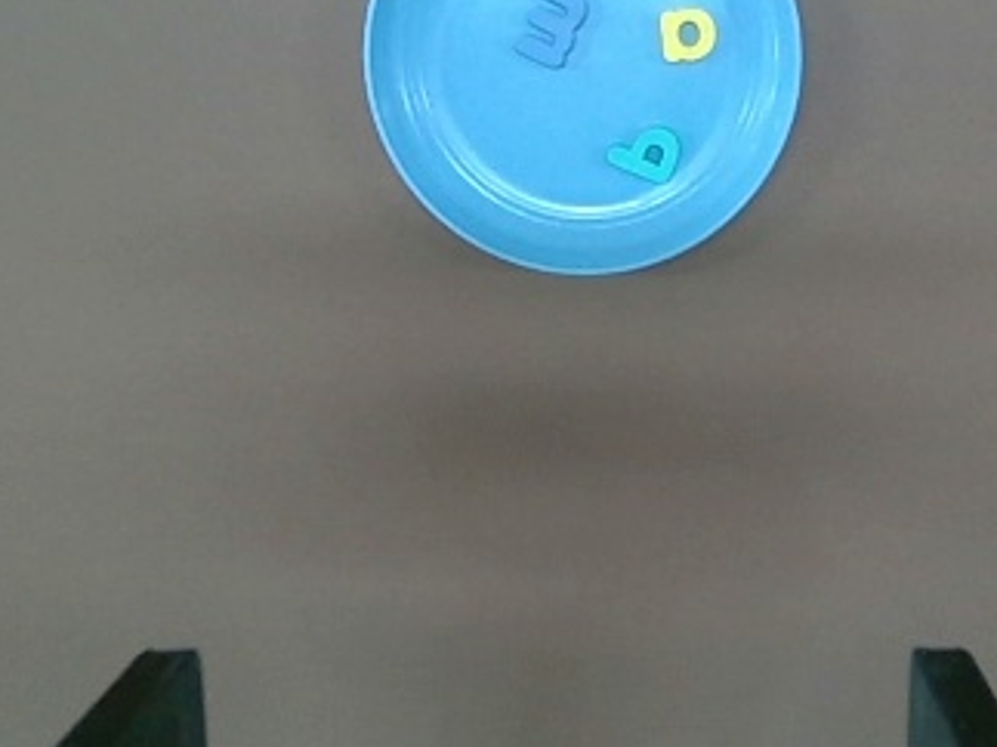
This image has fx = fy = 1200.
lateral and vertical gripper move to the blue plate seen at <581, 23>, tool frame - left: 1.6 centimeters and up: 12.0 centimeters
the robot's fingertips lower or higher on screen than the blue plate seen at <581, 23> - lower
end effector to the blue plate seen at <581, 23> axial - 40.2 centimeters
